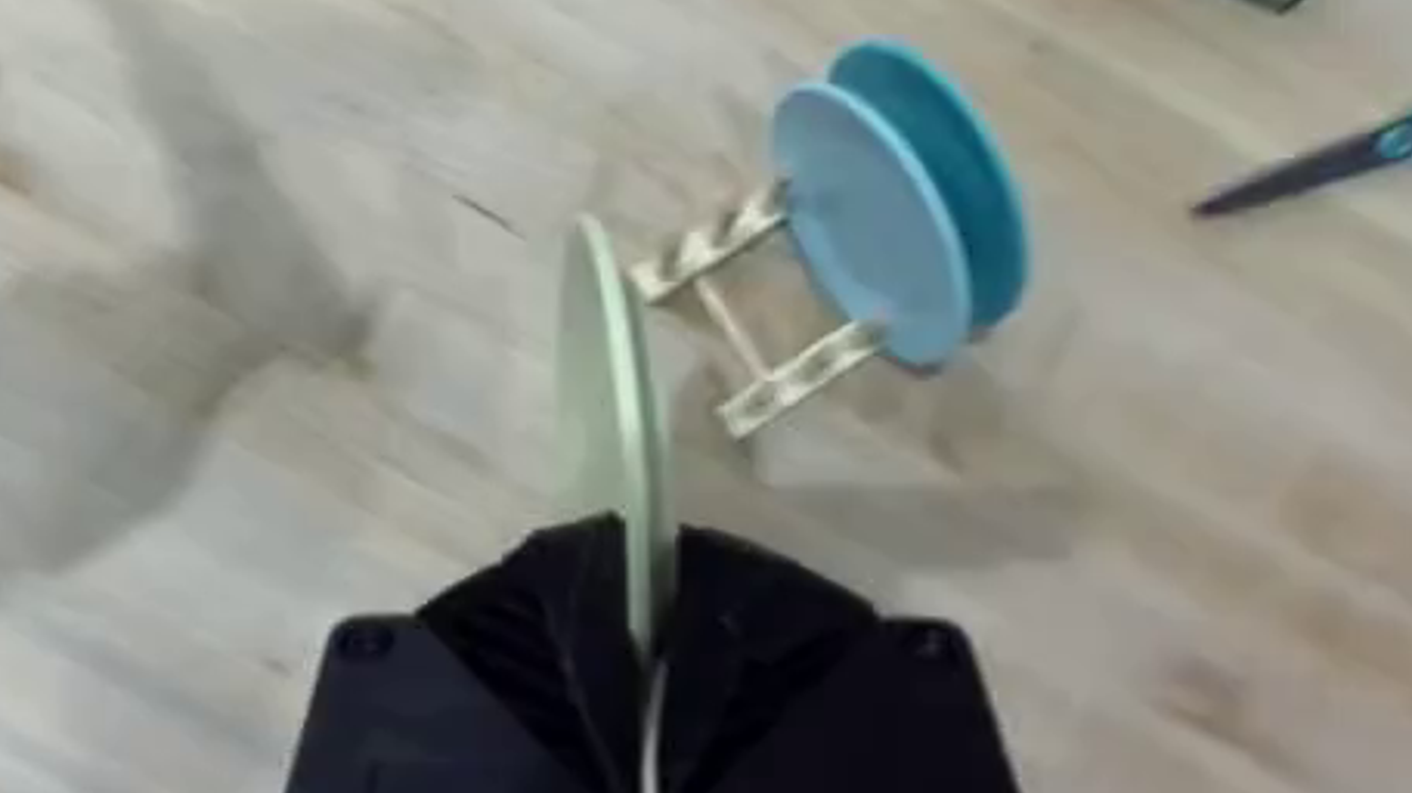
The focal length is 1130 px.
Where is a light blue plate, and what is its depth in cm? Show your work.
Location: (877, 240)
Endpoints: (795, 87), (942, 360)
Size in the image = sqrt((942 - 795)^2 + (360 - 87)^2) = 310 px
Real size ≈ 11.7 cm
Depth = focal length * real size / size in the image = 1130 * 11.7 / 310 = 42.6 cm
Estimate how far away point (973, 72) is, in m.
0.491
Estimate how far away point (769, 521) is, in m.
0.484
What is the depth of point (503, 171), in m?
0.487
